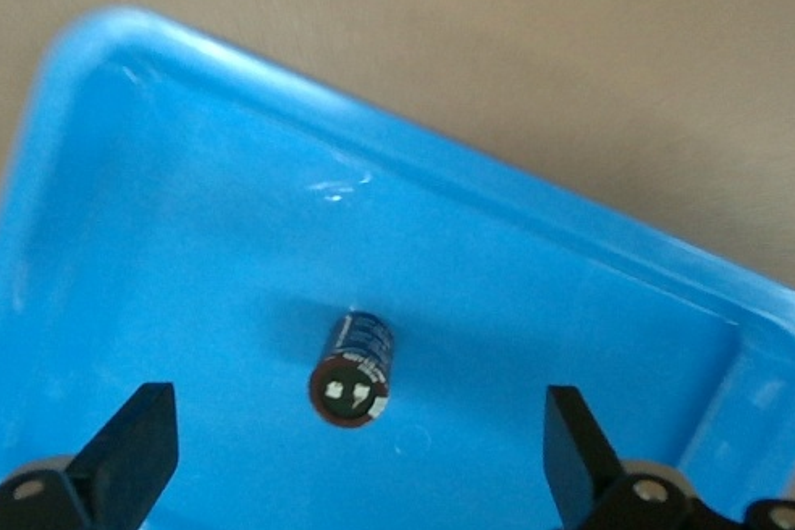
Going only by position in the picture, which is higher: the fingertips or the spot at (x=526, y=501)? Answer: the fingertips
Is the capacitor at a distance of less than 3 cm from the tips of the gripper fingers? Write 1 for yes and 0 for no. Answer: 0
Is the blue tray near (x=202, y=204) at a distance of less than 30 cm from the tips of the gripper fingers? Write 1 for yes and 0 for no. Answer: 1
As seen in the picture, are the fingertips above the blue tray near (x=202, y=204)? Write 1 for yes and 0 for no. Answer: 0
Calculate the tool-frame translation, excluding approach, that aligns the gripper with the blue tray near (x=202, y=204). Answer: 7.5 cm left, 4.4 cm up
